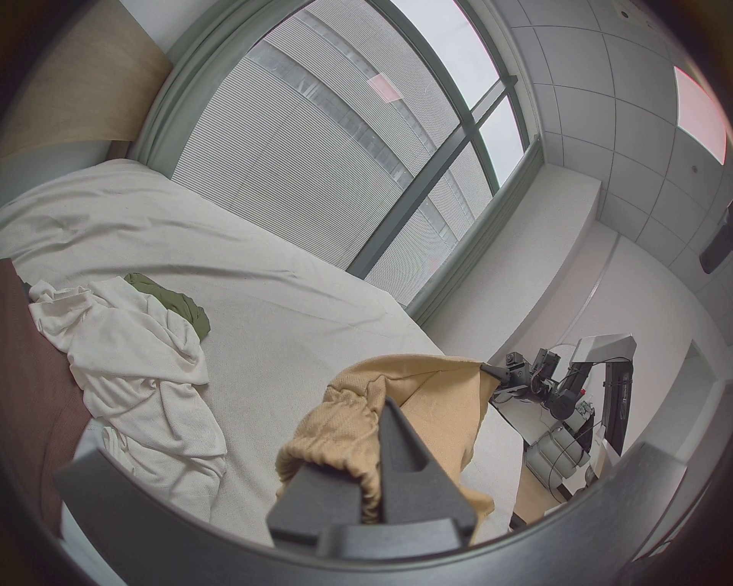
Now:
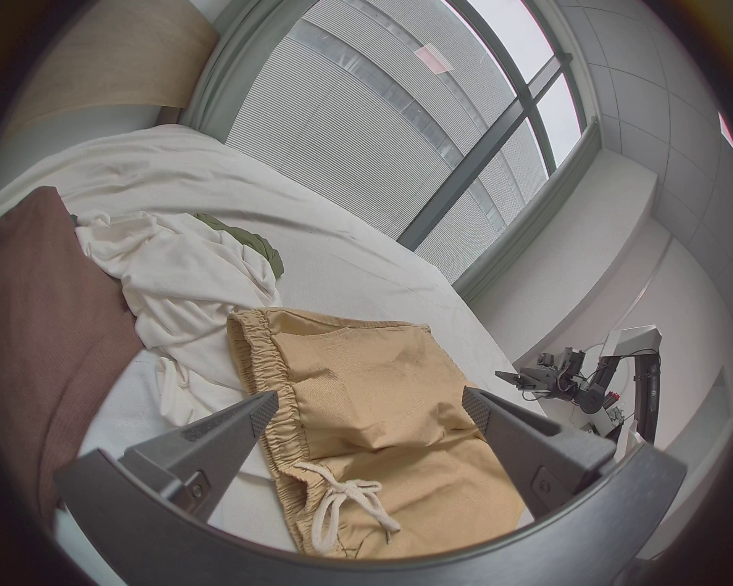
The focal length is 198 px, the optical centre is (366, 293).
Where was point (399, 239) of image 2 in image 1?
[350, 265]
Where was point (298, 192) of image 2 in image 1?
[239, 231]
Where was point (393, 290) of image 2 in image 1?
[332, 330]
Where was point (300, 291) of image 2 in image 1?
[226, 347]
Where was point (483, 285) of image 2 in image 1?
[440, 300]
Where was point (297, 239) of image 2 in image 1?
[230, 288]
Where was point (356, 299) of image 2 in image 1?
[287, 347]
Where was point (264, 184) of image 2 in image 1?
[204, 226]
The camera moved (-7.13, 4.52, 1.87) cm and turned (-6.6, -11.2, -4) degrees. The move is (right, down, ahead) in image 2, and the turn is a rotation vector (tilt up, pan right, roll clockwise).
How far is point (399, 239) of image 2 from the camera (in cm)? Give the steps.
Match in image 1: (350, 265)
Lens distortion: small
Without the rotation = (350, 265) rotated by (6.6, 11.2, 4) degrees = (392, 241)
Parallax in x = 392 - 399 = -7 px, too small to triangulate
Depth ≈ 151.7 cm
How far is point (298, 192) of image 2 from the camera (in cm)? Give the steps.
Match in image 1: (239, 231)
Lens distortion: too large to triangulate
Depth ≈ 72.0 cm
